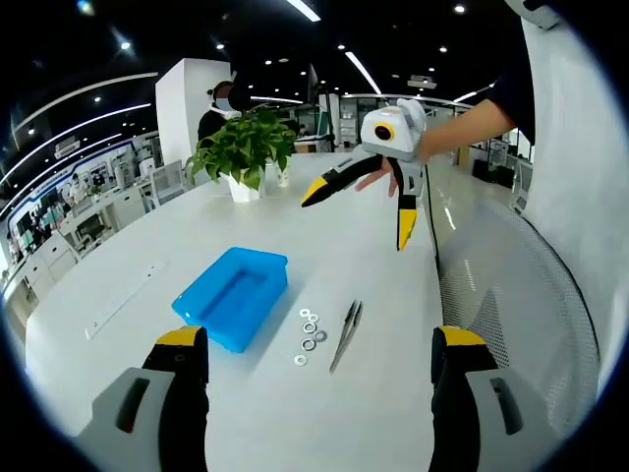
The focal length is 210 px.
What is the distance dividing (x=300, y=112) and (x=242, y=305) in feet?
20.504

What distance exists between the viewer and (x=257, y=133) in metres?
0.577

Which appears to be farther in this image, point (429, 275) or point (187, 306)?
point (429, 275)

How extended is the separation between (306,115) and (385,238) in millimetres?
6023

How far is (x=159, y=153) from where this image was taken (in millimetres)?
4141

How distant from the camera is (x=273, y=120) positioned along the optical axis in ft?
2.001

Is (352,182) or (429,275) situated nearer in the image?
(352,182)

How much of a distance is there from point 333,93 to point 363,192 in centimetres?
561.0

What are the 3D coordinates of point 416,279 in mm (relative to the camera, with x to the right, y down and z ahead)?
(169, 74, 328)

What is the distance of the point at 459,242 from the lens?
1.074 feet

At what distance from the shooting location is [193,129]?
2.394 m

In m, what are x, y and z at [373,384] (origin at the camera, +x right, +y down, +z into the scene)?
(0.062, 0.167, 0.185)

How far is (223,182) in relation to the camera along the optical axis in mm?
1088

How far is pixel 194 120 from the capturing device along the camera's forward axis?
2.359 meters

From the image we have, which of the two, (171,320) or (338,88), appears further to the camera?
(338,88)

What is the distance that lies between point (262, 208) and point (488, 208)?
614 millimetres

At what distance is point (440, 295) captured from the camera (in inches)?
12.44
